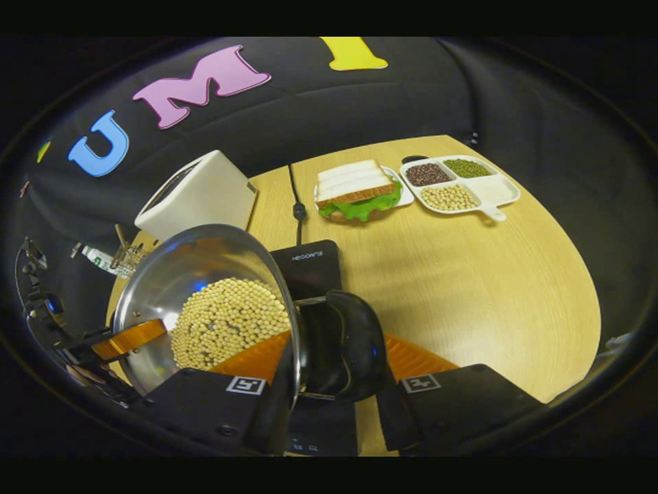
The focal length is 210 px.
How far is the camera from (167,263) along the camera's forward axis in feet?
0.628

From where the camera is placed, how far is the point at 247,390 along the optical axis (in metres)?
0.058

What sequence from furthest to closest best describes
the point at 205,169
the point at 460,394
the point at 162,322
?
the point at 205,169, the point at 162,322, the point at 460,394

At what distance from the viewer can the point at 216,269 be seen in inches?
8.49

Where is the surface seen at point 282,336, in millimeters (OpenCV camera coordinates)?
(-32, 68, 127)

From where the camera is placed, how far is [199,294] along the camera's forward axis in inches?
8.51

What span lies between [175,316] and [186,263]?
8.7 centimetres

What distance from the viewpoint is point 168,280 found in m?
0.200

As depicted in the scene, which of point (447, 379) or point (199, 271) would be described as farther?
point (199, 271)

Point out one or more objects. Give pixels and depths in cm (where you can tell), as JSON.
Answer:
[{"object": "cooktop", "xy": [312, 264]}, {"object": "pot", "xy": [186, 274], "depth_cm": 21.1}, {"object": "sandwich plate", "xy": [357, 189]}]

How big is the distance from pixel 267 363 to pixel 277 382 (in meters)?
0.020

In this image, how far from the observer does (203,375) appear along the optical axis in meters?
0.061

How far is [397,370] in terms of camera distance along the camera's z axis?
81 mm

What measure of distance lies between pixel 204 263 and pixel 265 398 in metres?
0.202

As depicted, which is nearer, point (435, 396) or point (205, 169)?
point (435, 396)

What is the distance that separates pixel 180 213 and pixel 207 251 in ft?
0.283

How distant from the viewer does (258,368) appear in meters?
0.085

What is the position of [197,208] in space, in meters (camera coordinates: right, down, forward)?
(-0.189, -0.067, 0.247)
